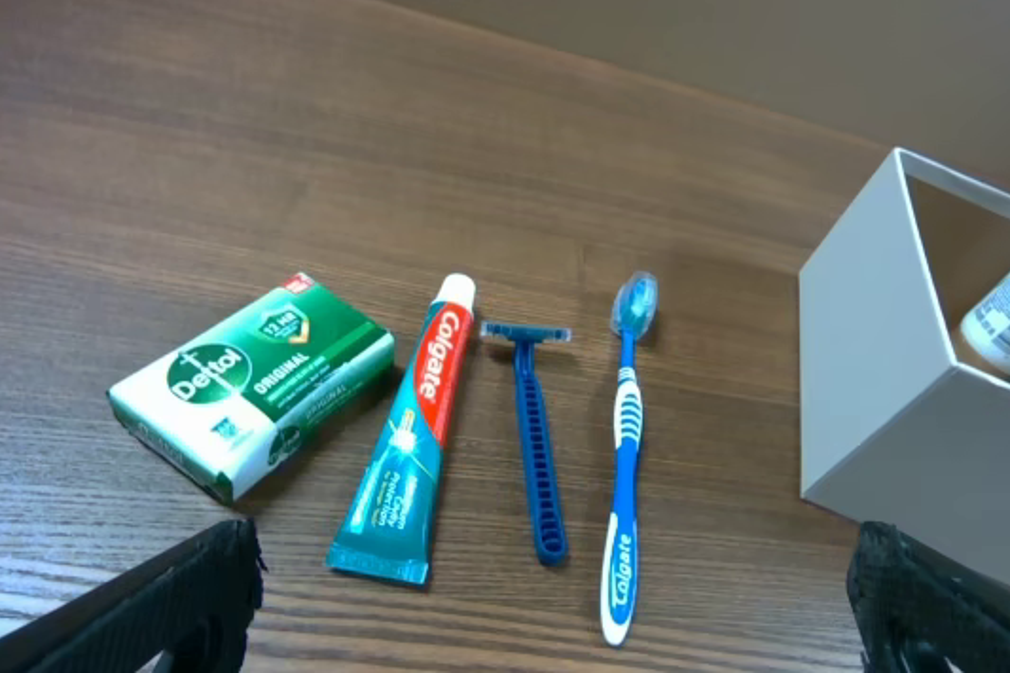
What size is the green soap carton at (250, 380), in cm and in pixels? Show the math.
Actual span ≈ 8.6 cm
Endpoints: (161, 453), (347, 303)
Span in the image = √((347 - 161)² + (453 - 303)²) = 239 px
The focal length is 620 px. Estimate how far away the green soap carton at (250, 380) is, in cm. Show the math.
Depth = focal length · actual span / span in the image = 620 · 8.6 / 239 = 22.3 cm
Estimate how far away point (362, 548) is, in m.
0.21
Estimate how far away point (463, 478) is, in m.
0.25
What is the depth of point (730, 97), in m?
0.61
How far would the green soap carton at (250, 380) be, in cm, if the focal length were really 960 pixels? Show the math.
Depth = focal length · actual span / span in the image = 960 · 8.6 / 239 = 34.5 cm
